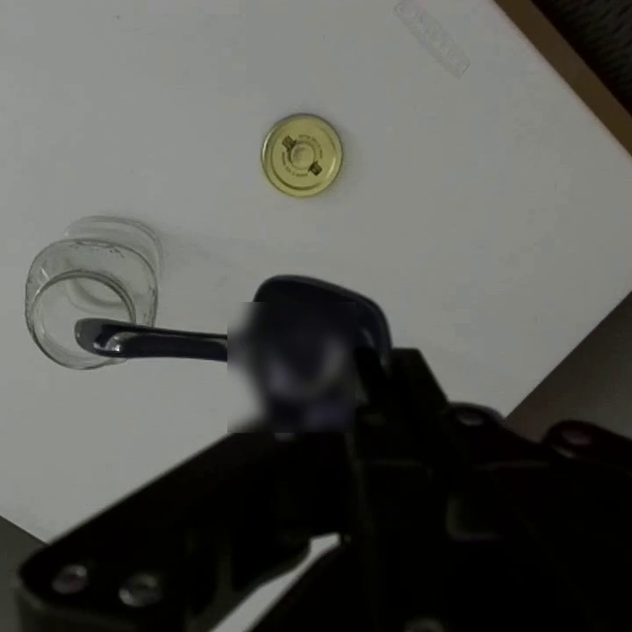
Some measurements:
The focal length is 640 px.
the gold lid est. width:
7 cm
